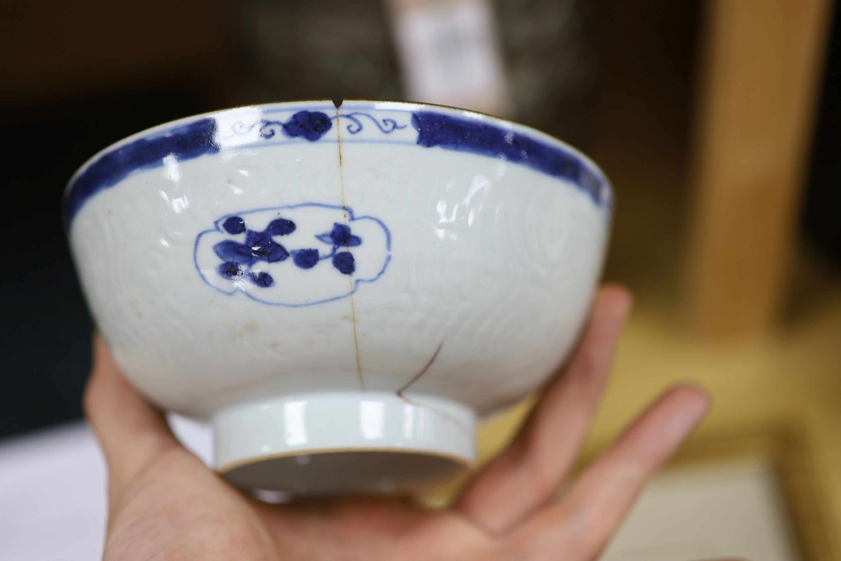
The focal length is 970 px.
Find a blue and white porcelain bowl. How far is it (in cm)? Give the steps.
Location: (337, 281)
Edges: (81, 277), (594, 281)
Apparent size = √((594 − 81)² + (281 − 277)²) = 513 px
Actual size ≈ 14.5 cm
Distance from the camera = focal length × actual size ÷ apparent size = 970 × 14.5 ÷ 513 = 27.4 cm
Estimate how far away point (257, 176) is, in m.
0.26
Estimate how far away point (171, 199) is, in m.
0.27
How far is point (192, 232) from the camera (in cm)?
26.8
